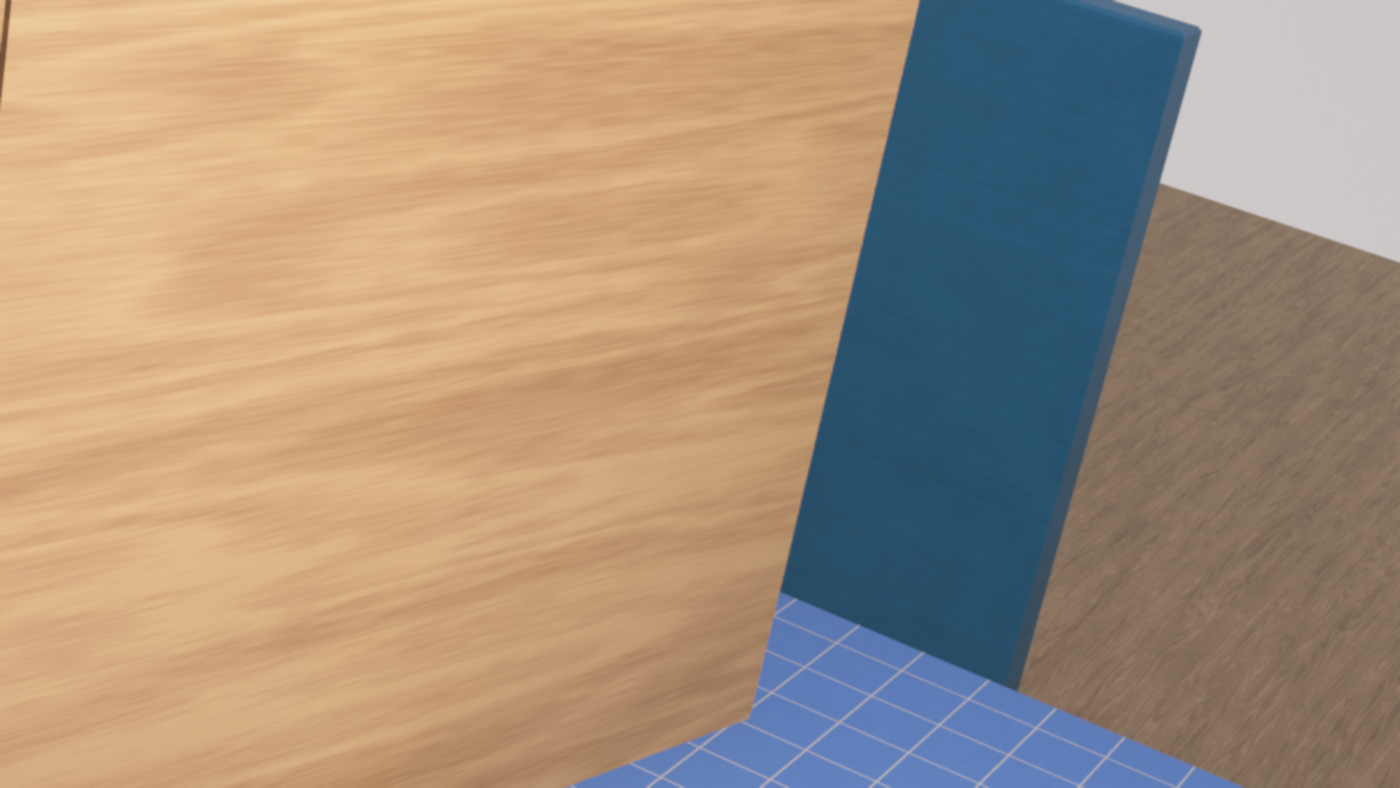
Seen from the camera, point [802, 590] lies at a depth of 2605 millimeters.
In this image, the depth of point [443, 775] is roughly 1214 millimeters.
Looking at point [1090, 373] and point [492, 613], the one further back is point [1090, 373].
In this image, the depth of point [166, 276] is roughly 964 millimeters.
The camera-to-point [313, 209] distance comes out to 1006 millimeters.
